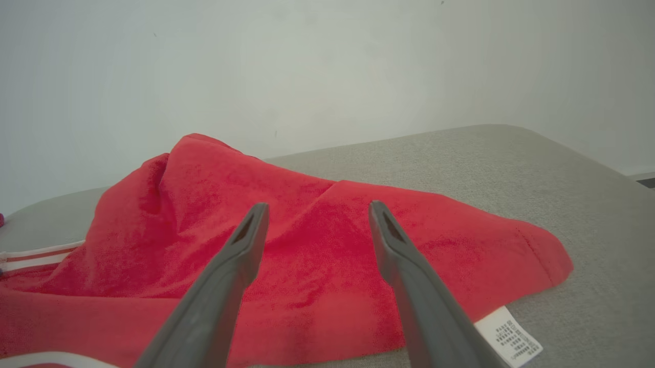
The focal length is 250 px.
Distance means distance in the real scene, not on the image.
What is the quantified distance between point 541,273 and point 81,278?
390 millimetres

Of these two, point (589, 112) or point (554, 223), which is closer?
point (554, 223)

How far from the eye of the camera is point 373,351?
16.0 centimetres

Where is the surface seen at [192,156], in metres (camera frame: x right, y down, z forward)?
(-0.146, -0.052, 0.270)

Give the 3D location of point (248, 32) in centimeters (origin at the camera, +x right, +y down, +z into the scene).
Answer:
(-16.2, -35.3, 50.6)

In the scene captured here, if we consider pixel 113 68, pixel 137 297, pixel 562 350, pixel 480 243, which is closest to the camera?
pixel 562 350

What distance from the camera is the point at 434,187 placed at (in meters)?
0.289

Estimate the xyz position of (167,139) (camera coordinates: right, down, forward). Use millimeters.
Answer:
(-401, -163, 620)

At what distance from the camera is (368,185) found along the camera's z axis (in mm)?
245

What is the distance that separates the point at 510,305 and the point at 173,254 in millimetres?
296

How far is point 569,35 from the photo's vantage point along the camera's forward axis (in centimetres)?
49.8

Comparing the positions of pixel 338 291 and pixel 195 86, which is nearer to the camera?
pixel 338 291

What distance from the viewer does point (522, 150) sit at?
34.7 centimetres

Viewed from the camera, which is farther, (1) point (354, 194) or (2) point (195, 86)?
(2) point (195, 86)

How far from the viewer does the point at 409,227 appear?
0.700ft

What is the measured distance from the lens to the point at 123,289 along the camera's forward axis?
0.225 meters

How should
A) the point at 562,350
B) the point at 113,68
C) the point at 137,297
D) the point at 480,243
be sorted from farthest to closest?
the point at 113,68 → the point at 137,297 → the point at 480,243 → the point at 562,350

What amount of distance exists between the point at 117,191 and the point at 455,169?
0.378m

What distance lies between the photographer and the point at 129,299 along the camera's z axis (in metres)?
0.206

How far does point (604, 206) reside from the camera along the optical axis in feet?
0.757

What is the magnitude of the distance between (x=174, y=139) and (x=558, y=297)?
0.739m

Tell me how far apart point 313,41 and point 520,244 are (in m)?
0.524

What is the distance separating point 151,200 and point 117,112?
0.514m
